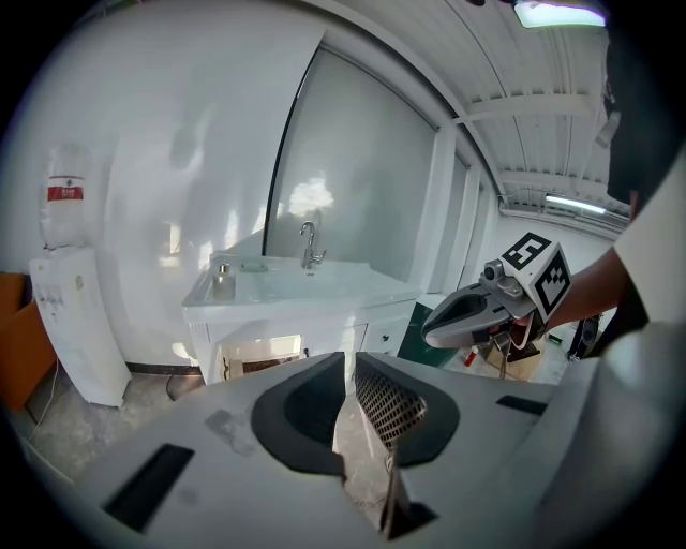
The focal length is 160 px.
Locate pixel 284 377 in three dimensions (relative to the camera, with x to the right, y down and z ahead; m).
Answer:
(-0.029, 0.049, 0.067)

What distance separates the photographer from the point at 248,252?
0.769 meters

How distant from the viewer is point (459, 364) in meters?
1.371

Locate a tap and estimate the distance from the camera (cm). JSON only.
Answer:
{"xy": [310, 241], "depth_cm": 87.6}

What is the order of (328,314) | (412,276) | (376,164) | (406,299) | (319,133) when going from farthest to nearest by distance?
(412,276) > (376,164) > (319,133) > (406,299) > (328,314)

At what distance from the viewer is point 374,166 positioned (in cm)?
115.6

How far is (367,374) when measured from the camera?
0.091 metres

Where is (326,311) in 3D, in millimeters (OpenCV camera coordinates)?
(-65, 128, 548)

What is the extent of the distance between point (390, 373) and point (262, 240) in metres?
0.885

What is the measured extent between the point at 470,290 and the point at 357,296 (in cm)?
41.9

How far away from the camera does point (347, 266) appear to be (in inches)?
43.09

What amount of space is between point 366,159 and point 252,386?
142.5 cm

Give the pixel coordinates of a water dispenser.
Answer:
(71, 312)

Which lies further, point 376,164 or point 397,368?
point 376,164

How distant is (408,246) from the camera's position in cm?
164.1

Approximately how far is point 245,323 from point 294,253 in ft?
2.247

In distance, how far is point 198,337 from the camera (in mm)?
345

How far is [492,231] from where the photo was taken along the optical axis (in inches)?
103.58

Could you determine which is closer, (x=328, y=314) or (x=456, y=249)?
(x=328, y=314)
